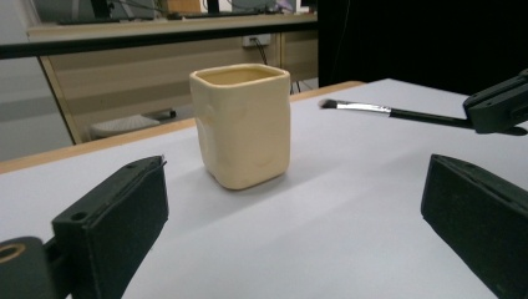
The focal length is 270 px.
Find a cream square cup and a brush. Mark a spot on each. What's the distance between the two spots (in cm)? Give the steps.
Cream square cup: pixel (239, 91), depth ≈ 22.4 cm
Brush: pixel (326, 104), depth ≈ 22.4 cm
Offset across the image ≈ 7.3 cm
Depth offset = 22.4 − 22.4 = 0.0 cm
Distance = √(offset across the image² + depth offset²) = √(7.3² + 0.0²) = 7.3 cm
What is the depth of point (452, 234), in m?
0.078
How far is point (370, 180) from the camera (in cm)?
28.4
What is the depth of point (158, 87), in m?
1.388
